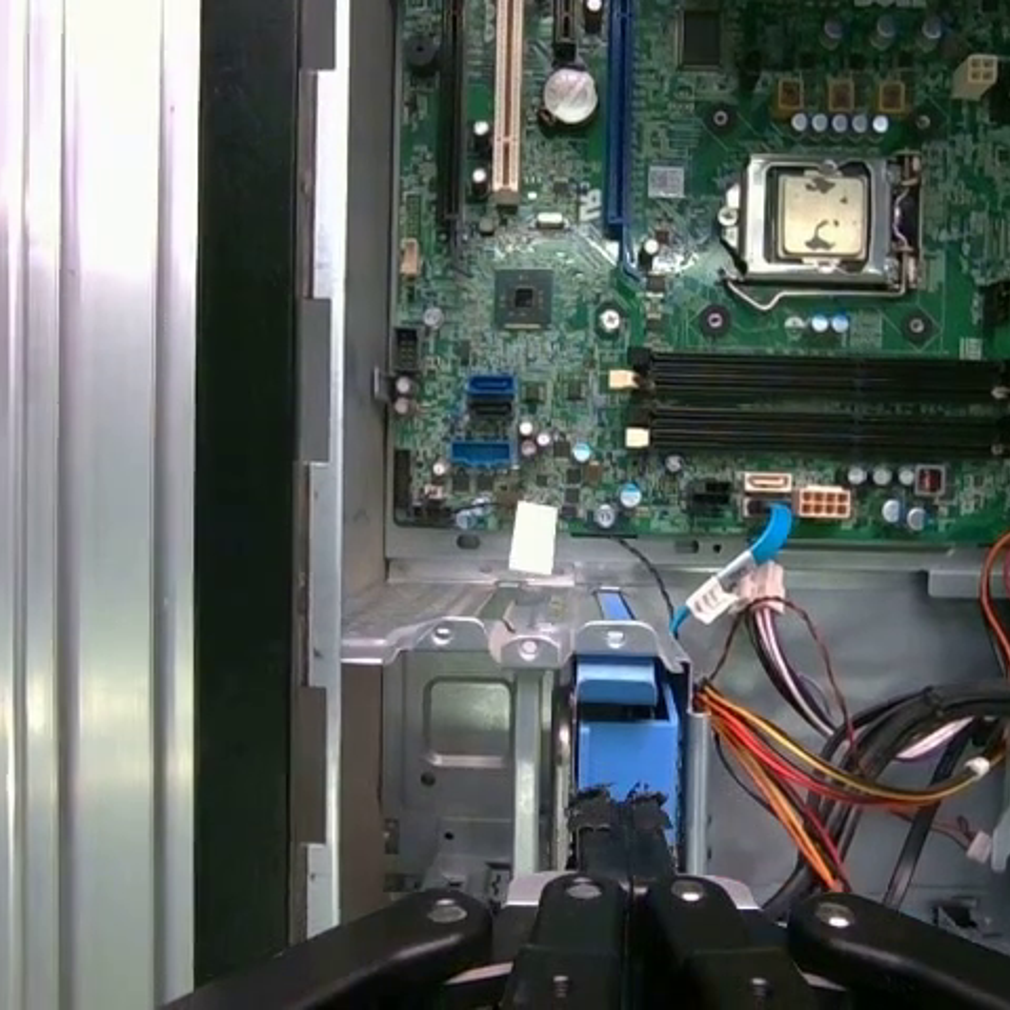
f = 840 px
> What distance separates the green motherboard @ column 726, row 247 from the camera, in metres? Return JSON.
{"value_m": 0.312}
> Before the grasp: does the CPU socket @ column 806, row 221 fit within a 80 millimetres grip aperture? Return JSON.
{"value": true}
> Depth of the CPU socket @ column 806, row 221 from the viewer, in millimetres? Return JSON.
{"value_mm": 307}
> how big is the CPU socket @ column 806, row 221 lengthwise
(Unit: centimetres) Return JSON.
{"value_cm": 7.4}
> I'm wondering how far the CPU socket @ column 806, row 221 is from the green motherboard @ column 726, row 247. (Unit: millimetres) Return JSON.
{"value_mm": 30}
